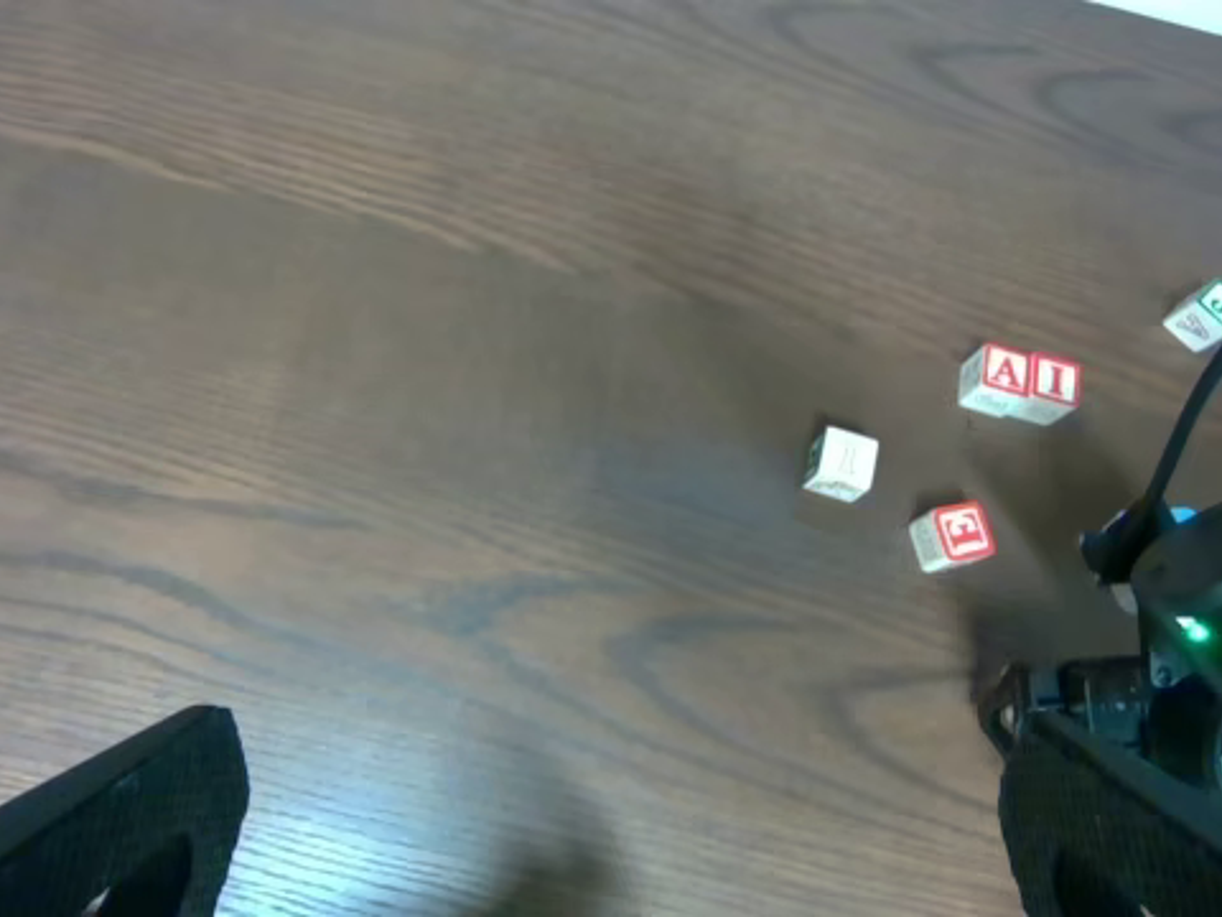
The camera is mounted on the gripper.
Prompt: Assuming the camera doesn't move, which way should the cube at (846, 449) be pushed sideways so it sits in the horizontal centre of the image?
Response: left

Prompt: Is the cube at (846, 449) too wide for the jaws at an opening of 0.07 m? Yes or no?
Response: no

